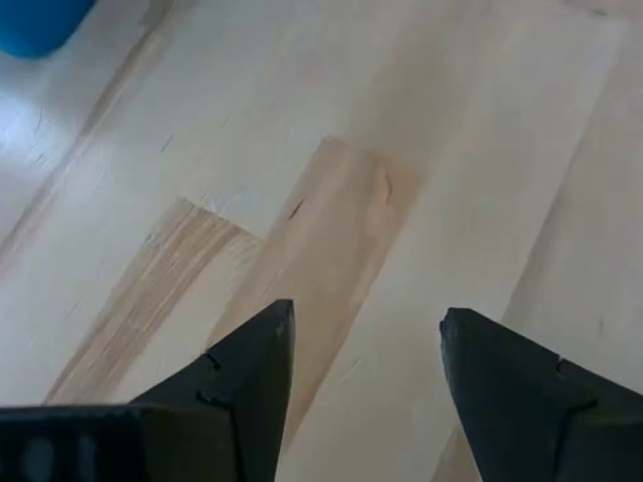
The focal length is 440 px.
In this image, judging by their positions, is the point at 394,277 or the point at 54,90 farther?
the point at 54,90

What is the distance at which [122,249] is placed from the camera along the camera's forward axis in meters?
0.17

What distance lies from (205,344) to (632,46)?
197mm

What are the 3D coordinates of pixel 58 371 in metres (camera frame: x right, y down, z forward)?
(-0.096, 0.048, 0.159)

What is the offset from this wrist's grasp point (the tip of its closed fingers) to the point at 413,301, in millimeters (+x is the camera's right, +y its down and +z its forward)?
(19, 1, 39)

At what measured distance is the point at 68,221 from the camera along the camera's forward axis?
0.579 feet

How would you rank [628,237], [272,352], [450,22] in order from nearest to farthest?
[272,352], [628,237], [450,22]

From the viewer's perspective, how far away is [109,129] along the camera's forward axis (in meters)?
0.19

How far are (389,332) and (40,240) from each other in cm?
14.2

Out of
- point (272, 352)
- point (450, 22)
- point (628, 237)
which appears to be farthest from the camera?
point (450, 22)

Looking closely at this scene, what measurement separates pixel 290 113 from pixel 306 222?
48 millimetres

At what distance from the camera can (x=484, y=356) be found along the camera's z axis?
81 millimetres

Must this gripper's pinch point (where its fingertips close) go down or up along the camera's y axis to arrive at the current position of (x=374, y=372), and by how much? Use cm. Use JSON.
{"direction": "down", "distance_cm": 2.4}

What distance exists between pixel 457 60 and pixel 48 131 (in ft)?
0.58

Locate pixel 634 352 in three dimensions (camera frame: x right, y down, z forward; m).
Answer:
(0.100, 0.036, 0.134)

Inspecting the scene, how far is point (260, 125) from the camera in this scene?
0.18 m

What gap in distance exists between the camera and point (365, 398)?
14.2cm

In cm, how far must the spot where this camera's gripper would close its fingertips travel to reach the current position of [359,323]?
4.1

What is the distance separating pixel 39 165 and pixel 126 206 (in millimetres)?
48

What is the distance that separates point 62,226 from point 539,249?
18.2cm

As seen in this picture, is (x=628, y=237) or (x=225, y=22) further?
(x=225, y=22)

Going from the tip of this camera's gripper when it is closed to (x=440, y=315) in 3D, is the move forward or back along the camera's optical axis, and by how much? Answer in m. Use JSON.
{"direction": "forward", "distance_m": 0.036}

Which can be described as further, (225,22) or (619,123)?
(225,22)

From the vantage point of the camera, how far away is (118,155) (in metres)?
0.18

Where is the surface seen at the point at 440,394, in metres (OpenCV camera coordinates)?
(0.038, 0.050, 0.139)

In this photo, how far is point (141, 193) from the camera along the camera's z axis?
175 millimetres

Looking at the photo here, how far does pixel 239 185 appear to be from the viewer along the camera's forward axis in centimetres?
17.0
